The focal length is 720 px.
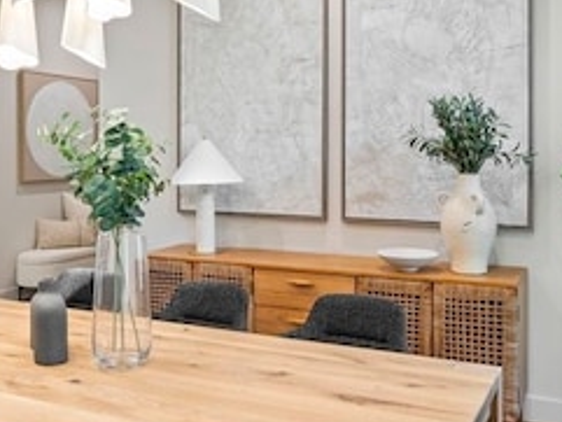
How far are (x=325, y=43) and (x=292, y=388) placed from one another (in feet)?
7.94

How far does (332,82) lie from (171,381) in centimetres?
233

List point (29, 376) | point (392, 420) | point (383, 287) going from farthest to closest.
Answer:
point (383, 287) > point (29, 376) > point (392, 420)

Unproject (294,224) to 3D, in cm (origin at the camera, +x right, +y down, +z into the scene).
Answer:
(7, 7, 391)

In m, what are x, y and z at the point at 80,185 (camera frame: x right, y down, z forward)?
(-0.50, -0.07, 1.77)

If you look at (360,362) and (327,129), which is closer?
(360,362)

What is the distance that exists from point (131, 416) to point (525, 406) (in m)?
2.49

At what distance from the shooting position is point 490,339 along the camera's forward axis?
3099mm

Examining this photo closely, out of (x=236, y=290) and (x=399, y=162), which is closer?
(x=236, y=290)

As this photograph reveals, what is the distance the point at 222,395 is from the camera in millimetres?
1671

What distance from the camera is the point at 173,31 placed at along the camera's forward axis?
4.15 m

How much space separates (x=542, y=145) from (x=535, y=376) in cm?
108

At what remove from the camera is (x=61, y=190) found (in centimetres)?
646

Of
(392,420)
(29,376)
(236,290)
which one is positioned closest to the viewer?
(392,420)

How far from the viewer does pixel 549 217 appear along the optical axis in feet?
11.1

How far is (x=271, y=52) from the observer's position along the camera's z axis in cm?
388

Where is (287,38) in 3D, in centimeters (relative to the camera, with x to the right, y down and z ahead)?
(3, -93, 384)

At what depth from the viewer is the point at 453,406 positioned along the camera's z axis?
5.26 feet

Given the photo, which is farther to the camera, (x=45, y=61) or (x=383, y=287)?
(x=45, y=61)

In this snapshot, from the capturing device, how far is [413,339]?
3.25m

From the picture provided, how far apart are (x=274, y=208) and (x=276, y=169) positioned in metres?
0.22

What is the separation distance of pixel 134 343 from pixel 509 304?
1762mm

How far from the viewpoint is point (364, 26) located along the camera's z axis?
365 centimetres
